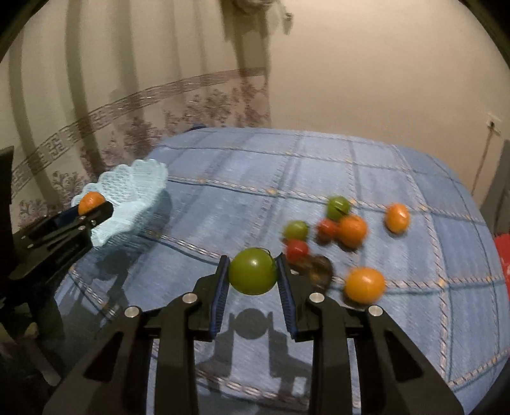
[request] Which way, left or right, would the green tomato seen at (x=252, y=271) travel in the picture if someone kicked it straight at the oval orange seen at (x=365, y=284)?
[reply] right
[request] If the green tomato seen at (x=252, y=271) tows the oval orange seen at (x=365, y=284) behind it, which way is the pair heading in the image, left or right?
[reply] left
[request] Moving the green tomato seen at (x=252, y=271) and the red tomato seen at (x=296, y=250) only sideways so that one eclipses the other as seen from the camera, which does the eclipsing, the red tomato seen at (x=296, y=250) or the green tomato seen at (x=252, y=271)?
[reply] the green tomato
